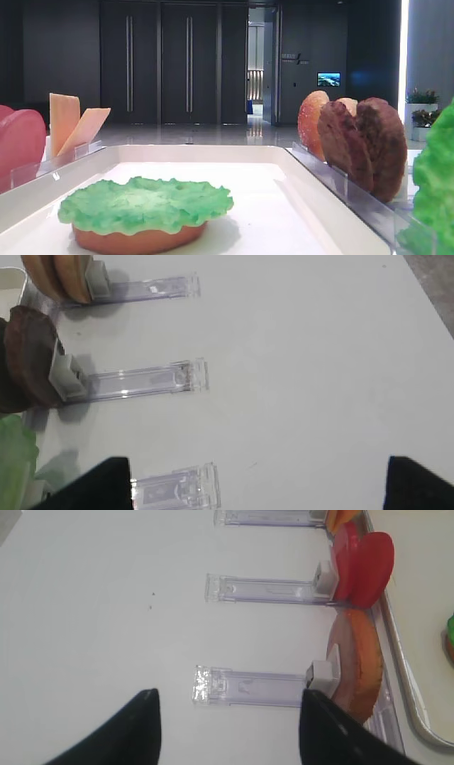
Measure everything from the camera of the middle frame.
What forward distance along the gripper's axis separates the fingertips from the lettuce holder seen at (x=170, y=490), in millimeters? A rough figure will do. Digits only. 185
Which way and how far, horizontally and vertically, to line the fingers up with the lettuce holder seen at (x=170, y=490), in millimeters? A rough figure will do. left 74, down 129
